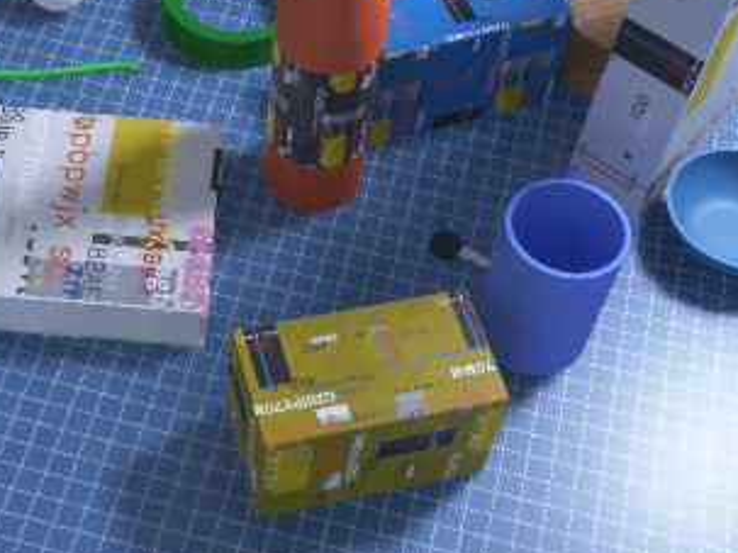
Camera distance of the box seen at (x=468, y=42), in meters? 0.826 metres
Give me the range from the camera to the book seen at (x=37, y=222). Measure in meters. 0.762 metres
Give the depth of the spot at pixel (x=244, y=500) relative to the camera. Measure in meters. 0.714 metres
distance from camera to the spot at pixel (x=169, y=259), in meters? 0.758 metres
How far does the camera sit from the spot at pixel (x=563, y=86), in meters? 0.915 metres
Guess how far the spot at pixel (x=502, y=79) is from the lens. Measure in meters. 0.868 metres
